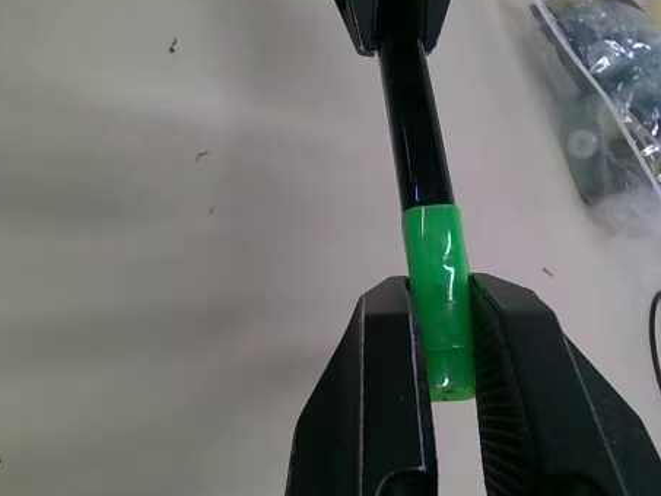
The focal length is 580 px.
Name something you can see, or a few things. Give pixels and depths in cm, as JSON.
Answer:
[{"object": "cap", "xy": [439, 296], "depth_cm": 9.5}]

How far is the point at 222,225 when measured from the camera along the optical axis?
210 mm

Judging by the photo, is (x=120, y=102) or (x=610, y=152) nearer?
(x=120, y=102)

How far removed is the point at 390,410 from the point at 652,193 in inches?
15.71

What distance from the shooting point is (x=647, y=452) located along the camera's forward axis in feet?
0.199

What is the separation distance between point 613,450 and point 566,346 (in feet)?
0.048

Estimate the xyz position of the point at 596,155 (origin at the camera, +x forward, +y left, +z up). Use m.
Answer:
(0.421, -0.197, 0.069)

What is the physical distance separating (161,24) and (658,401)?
46.1 centimetres

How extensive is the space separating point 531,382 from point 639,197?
39.9cm

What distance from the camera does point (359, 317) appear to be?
0.083m

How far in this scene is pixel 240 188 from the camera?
0.220 m

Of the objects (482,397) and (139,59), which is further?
(139,59)

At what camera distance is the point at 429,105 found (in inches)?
4.63

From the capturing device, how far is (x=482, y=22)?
41.0 centimetres

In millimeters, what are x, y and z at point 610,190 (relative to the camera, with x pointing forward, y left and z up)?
(425, -210, 43)

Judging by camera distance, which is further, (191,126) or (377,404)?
(191,126)

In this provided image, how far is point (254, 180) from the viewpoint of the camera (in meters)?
0.225

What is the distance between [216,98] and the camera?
0.732 ft
